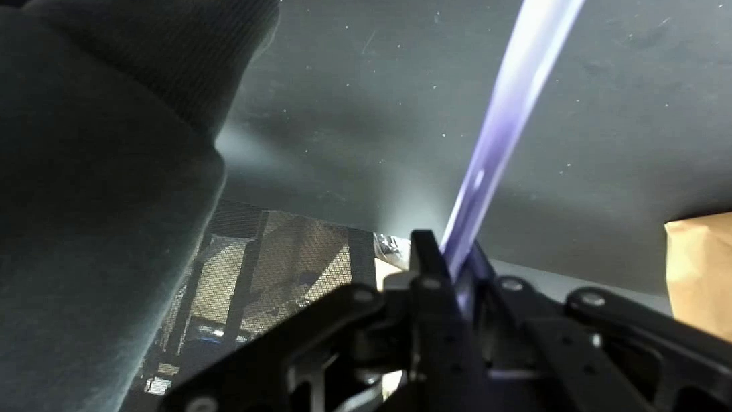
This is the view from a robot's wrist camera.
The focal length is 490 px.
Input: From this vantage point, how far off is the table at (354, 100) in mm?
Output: 428mm
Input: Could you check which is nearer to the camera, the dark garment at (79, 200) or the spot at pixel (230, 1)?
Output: the dark garment at (79, 200)
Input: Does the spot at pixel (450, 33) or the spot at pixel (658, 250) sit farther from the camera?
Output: the spot at pixel (658, 250)
